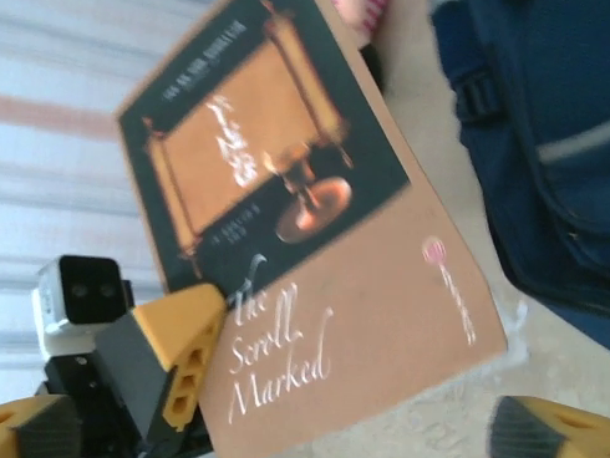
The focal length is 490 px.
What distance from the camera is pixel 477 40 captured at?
1.157ft

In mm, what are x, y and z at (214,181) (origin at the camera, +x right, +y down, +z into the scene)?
(-43, -23, 233)

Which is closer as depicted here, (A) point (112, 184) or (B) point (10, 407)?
(B) point (10, 407)

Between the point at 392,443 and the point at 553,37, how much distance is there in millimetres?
343

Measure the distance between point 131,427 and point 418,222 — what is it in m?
0.16

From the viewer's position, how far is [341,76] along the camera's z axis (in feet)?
0.66

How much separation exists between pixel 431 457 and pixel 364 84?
324mm

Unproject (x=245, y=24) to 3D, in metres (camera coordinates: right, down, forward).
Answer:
(-0.028, -0.098, 0.235)

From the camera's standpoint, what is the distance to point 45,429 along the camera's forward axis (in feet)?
0.26

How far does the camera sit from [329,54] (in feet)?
0.67

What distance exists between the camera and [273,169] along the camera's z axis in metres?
0.21

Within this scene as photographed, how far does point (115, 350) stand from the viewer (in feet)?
0.73

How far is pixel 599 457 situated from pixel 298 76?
0.18m

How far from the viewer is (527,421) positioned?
0.269ft

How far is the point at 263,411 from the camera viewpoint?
0.655 ft

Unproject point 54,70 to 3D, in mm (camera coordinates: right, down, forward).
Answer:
(-332, -210, 634)

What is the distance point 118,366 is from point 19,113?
0.53m

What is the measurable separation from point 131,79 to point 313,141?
56.5cm

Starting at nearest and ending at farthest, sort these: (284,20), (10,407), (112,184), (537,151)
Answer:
(10,407) < (284,20) < (537,151) < (112,184)

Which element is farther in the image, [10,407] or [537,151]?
[537,151]

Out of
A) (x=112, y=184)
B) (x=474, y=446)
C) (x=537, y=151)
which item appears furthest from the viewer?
(x=112, y=184)

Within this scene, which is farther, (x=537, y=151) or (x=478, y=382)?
(x=478, y=382)

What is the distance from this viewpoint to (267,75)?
0.22 metres
